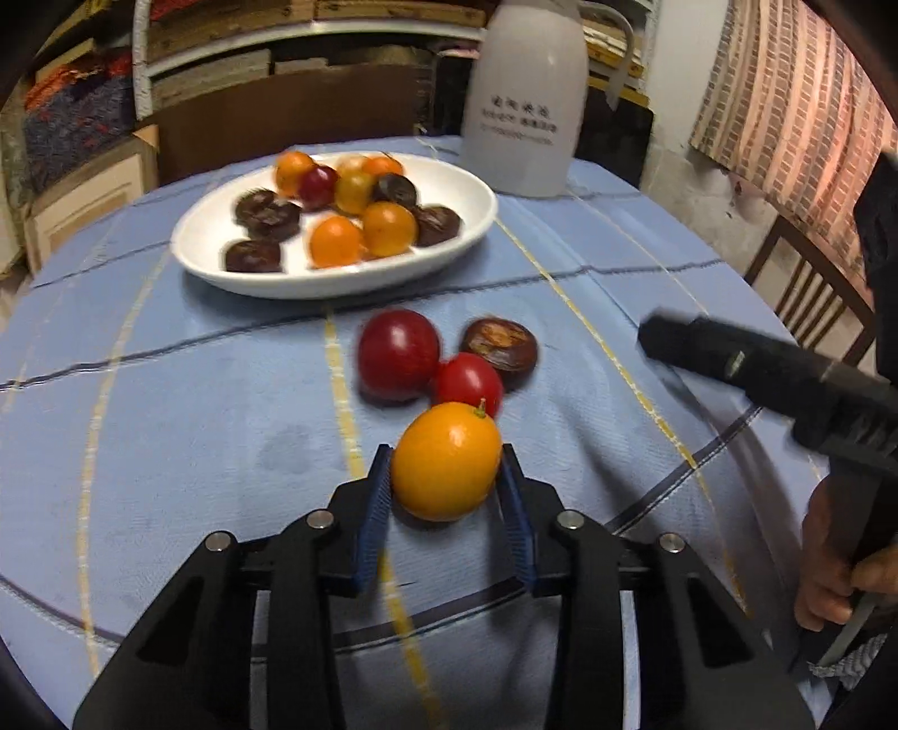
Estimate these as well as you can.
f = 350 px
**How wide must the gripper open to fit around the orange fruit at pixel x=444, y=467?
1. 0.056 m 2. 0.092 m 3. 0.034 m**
3

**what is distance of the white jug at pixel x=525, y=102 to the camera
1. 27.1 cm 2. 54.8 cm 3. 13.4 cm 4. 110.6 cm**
1

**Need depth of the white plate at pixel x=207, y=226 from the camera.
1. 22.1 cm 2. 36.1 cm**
1

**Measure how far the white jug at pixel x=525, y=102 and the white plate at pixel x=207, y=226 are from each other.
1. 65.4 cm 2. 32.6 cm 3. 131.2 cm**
2

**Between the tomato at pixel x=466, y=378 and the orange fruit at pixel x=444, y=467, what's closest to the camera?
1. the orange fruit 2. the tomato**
1

